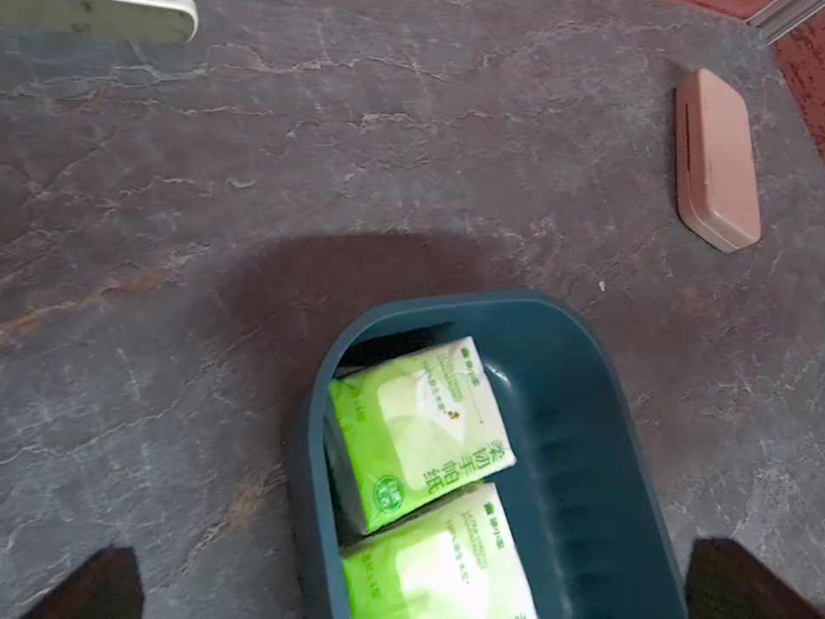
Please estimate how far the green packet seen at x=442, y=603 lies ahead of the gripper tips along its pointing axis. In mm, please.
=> The approach-axis offset between the TCP and the green packet seen at x=442, y=603 is 70 millimetres.
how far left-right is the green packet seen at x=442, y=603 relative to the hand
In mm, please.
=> Taken left-right from the claw, the green packet seen at x=442, y=603 is located 9 millimetres right.
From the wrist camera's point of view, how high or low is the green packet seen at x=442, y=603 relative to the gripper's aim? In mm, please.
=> Aligning the fingers with the green packet seen at x=442, y=603, as seen in the wrist camera, takes a vertical move of 115 millimetres down.
